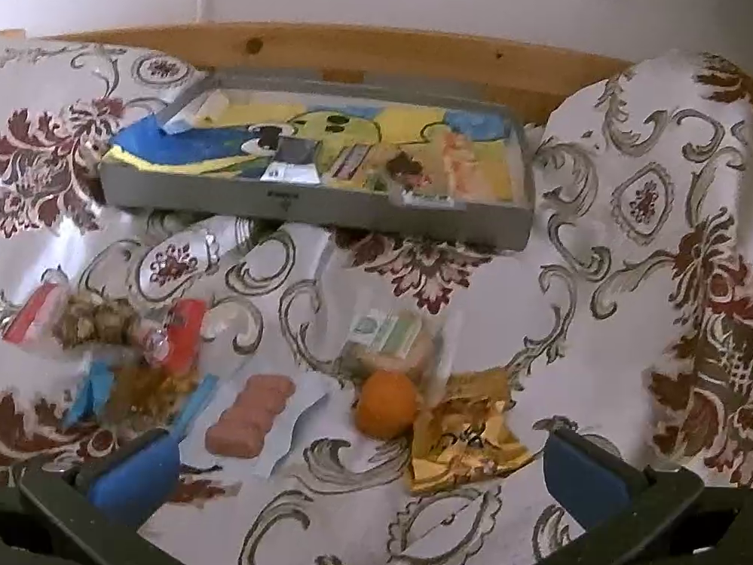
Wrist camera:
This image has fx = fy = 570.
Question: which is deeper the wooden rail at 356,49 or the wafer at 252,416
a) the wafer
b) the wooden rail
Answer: b

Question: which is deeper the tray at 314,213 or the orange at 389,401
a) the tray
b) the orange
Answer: a

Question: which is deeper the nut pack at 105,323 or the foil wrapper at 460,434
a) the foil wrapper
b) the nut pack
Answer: b

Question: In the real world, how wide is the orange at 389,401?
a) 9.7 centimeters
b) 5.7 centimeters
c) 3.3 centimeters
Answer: c

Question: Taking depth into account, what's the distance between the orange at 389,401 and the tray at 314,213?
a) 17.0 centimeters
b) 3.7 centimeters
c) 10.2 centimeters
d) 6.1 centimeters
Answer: a

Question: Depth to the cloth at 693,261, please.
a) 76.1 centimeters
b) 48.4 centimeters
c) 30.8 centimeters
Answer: c

